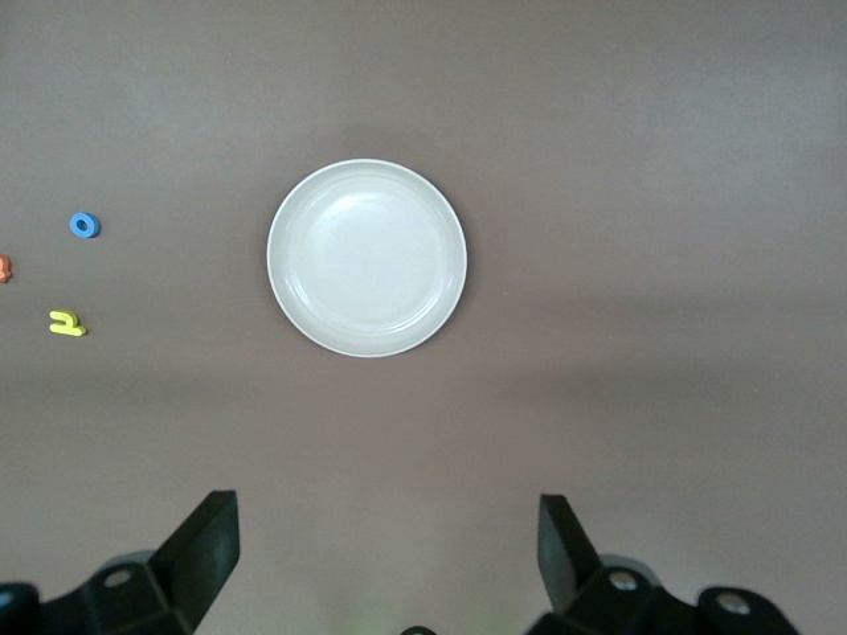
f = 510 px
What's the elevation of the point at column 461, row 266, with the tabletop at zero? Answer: ~2.3 centimeters
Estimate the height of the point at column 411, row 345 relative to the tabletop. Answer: ~2.1 centimeters
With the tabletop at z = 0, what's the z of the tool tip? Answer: ~39.0 centimeters
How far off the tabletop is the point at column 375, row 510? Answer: ~0.0 centimeters
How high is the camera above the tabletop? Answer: ~53.4 centimeters
